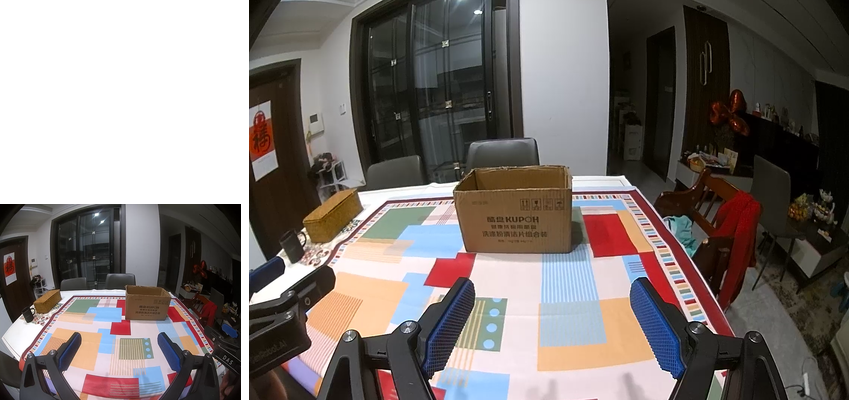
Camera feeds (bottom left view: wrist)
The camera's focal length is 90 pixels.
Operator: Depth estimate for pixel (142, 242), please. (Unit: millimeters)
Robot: About 1206 millimetres
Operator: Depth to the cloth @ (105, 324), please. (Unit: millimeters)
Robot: About 463 millimetres
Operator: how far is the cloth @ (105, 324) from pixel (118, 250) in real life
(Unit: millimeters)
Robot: About 1405 millimetres
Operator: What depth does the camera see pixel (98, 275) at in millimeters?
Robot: About 1667 millimetres
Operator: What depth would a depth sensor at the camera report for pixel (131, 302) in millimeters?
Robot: About 434 millimetres
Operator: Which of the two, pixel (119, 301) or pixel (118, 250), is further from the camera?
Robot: Pixel (118, 250)
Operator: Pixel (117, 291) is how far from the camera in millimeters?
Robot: About 861 millimetres
